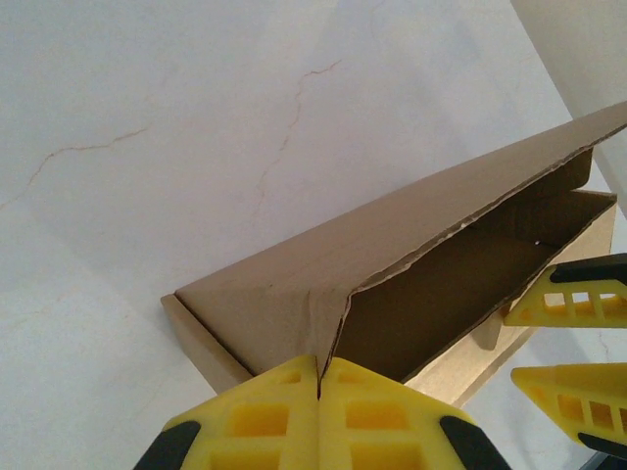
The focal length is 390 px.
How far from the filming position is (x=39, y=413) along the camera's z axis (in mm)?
226

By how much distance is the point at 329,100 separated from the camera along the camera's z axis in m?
0.403

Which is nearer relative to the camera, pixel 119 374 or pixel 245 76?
pixel 119 374

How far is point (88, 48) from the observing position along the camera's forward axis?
0.312 m

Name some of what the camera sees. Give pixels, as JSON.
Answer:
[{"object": "paper box", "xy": [284, 294]}]

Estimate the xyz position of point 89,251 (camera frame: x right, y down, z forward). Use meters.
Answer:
(-0.156, 0.012, 0.265)

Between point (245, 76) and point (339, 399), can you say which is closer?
point (339, 399)

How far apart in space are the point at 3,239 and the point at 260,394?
0.849 feet

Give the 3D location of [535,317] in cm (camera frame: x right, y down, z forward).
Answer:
(10.9, 4.1, 18.8)

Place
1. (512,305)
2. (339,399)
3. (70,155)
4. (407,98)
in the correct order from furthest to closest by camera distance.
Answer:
(407,98), (70,155), (512,305), (339,399)

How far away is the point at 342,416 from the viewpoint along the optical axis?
0.066m

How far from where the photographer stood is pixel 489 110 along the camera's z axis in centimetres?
51.9

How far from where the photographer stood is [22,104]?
0.277 metres

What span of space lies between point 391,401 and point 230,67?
1.190 feet

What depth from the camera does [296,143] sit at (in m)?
0.368

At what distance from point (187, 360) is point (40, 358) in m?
0.087

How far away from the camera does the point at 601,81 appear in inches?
24.10

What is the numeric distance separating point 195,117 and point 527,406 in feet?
1.377
